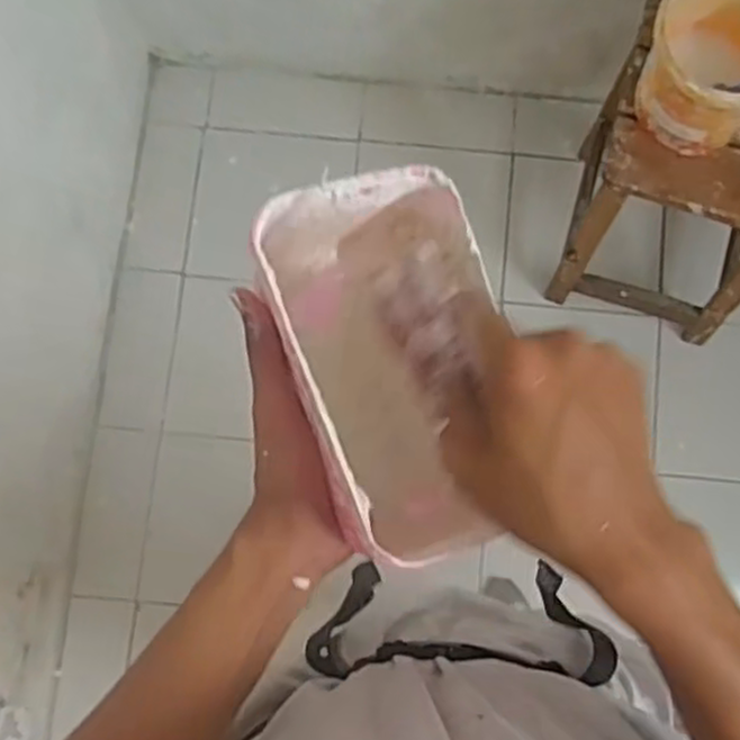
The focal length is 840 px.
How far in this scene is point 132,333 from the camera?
5.110 feet

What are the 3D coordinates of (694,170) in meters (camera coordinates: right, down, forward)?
(0.407, -0.249, 1.026)

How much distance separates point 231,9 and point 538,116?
60.0 cm

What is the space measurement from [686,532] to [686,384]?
59.59 inches

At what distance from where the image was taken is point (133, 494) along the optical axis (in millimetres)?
1548

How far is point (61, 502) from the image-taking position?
1.45 meters

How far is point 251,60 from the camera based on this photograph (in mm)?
1579

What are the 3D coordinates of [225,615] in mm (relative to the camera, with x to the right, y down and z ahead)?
(-71, 124, 424)

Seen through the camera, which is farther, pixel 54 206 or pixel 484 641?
pixel 54 206

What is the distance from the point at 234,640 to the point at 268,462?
0.297 ft

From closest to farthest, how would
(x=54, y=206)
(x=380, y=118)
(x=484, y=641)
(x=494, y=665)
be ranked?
(x=494, y=665)
(x=484, y=641)
(x=54, y=206)
(x=380, y=118)

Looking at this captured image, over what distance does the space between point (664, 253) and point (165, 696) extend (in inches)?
53.72

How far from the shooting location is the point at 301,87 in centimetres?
161.2

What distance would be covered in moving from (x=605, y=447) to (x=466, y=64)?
1.35 meters

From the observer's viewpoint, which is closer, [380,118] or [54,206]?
[54,206]

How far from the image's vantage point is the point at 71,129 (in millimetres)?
1442

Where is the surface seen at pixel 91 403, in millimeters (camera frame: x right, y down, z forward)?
(-487, 62, 1536)

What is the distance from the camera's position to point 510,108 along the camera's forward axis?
1.66 m

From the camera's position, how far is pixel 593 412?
0.33 metres

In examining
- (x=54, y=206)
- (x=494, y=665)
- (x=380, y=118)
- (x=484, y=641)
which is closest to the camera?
(x=494, y=665)

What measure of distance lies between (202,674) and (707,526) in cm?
179.3

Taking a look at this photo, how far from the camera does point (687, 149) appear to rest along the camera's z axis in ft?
3.45
